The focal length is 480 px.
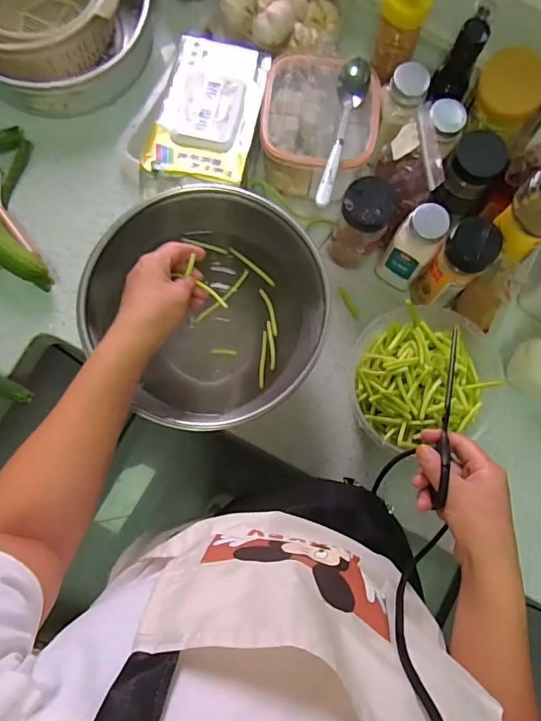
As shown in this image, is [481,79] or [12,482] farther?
[481,79]

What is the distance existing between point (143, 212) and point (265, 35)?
0.275 metres

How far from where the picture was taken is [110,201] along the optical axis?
0.668 metres

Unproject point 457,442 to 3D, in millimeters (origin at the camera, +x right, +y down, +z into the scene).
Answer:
(175, 80, 441)

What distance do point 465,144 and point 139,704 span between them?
0.650 meters

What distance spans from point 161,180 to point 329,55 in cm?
25.6

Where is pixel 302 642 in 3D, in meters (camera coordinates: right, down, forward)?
(0.014, 0.126, 0.196)

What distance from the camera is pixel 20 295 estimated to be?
24.46 inches

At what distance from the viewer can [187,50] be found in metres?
0.632

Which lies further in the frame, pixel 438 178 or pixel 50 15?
pixel 50 15

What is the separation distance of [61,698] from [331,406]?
0.467 metres

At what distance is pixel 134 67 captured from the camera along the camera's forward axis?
69.6 centimetres

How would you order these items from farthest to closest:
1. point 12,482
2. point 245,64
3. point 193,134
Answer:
1. point 245,64
2. point 193,134
3. point 12,482

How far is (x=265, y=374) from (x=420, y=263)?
0.222 metres

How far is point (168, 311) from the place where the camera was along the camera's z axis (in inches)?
17.30

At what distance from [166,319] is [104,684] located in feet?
1.013

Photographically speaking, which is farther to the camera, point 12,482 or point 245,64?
point 245,64

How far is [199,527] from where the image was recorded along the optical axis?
419 mm

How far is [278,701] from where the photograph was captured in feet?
0.651

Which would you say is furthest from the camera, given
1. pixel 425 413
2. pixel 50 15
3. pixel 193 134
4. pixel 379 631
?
pixel 50 15

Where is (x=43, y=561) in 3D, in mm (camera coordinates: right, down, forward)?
(-166, 148, 331)

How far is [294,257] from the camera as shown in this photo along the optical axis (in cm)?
53.3

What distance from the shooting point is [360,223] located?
55.0cm
